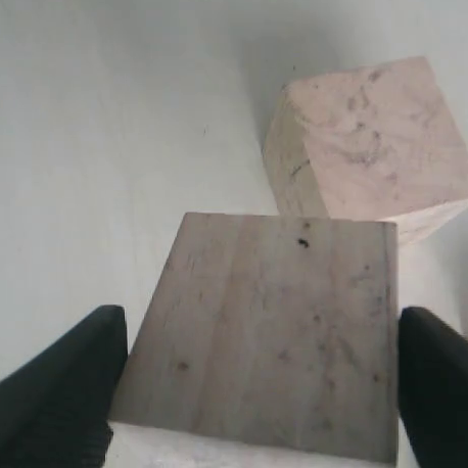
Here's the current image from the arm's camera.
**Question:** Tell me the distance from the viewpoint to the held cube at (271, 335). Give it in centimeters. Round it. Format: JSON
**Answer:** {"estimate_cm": 12}

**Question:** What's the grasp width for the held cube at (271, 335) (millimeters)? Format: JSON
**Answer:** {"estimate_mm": 61}

